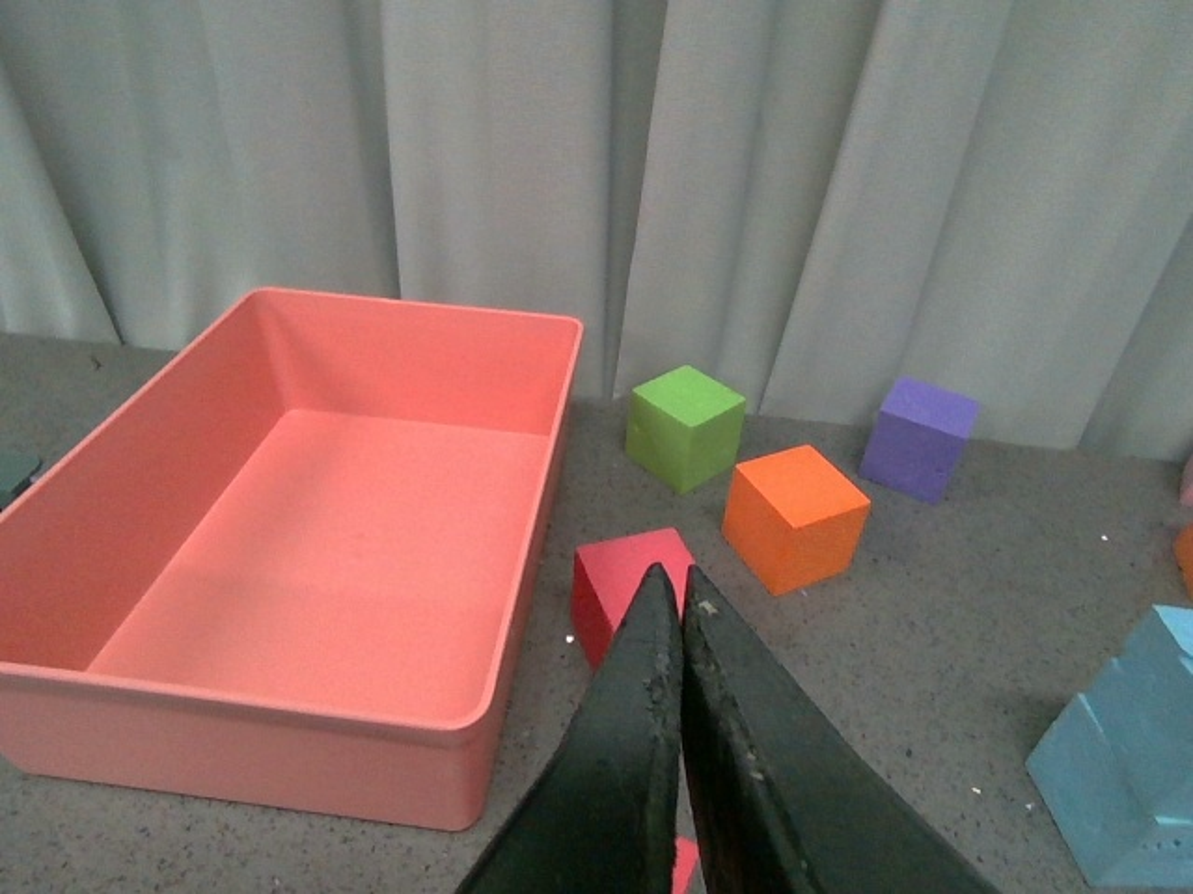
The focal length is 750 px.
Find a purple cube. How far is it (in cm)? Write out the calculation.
Pixel: (921, 438)
Edges: (898, 490), (938, 387)
Size in pixels = sqrt((938 - 898)^2 + (490 - 387)^2) = 110 px
Actual size: about 8.4 cm
Distance = focal length * actual size / size in pixels = 750 * 8.4 / 110 = 57.3 cm
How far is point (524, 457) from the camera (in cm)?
57.0
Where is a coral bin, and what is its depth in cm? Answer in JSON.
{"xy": [448, 559], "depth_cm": 47.7}
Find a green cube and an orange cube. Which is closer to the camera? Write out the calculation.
Green cube: pixel (686, 427), depth: about 51.9 cm
Orange cube: pixel (796, 516), depth: about 44.0 cm
Compare the depths: 44.0 < 51.9
Answer: orange cube
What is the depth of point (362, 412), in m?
0.60
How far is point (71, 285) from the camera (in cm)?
65.1
